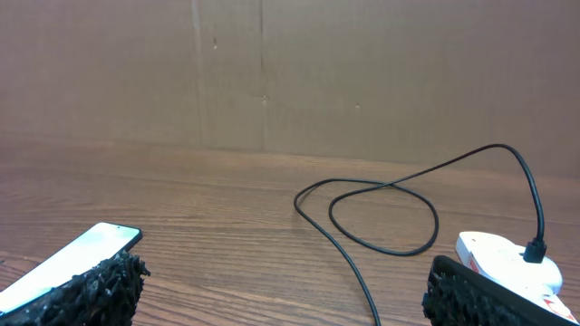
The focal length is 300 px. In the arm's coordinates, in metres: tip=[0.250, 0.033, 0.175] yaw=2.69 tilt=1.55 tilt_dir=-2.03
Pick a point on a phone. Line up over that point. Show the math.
Phone: at (107, 239)
Where the gripper would land: below the picture
Gap right in the picture ~ -0.231 m
Gap up in the picture ~ 0.225 m
Picture right, in the arm's axes = (cos(yaw), sin(yaw)) = (cos(2.69), sin(2.69)) = (-0.900, 0.436)
Picture up, in the arm's axes = (-sin(yaw), cos(yaw)) = (-0.436, -0.900)
Move = gap right * picture right + gap up * picture up = -0.231 * (-0.900, 0.436) + 0.225 * (-0.436, -0.900) = (0.110, -0.303) m
New position = tip + move = (0.250, 0.033) + (0.110, -0.303) = (0.360, -0.270) m
Length of the move = sqrt(0.110**2 + (-0.303)**2) = 0.322 m
Lined up before the move (within 0.02 m)? 0.322 >= 0.02, so no
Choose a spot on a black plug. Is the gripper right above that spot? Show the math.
Black plug: at (535, 253)
Where the gripper would land: below the picture
Gap right in the picture ~ 0.230 m
Gap up in the picture ~ 0.137 m
Picture right, in the arm's axes = (cos(yaw), sin(yaw)) = (cos(2.69), sin(2.69)) = (-0.900, 0.436)
Picture up, in the arm's axes = (-sin(yaw), cos(yaw)) = (-0.436, -0.900)
Move = gap right * picture right + gap up * picture up = 0.230 * (-0.900, 0.436) + 0.137 * (-0.436, -0.900) = (-0.267, -0.023) m
New position = tip + move = (0.250, 0.033) + (-0.267, -0.023) = (-0.017, 0.010) m
Length of the move = sqrt((-0.267)**2 + (-0.023)**2) = 0.268 m
Lined up (within 0.02 m)? 0.268 >= 0.02, so no
